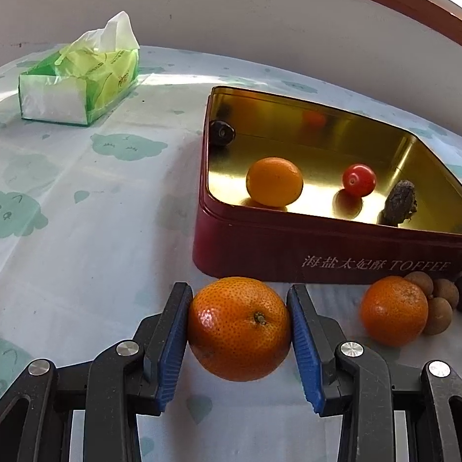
- Please tell me the depth of the dark small fruit @ (221, 133) as seen from the camera. I need it in mm.
= 263
- Does the cherry tomato @ (359, 178) measure less than 16 mm from side to side?
= no
- Out of the orange tangerine @ (240, 330) and the wrinkled passion fruit @ (400, 202), which one is the farther away?
= wrinkled passion fruit
- Between the red toffee tin @ (335, 253) and the wrinkled passion fruit @ (400, 202), what's the distance, in mm?
= 104
- Could you work out the distance between the cherry tomato @ (359, 178) and the dark small fruit @ (221, 133), in mm?
= 127
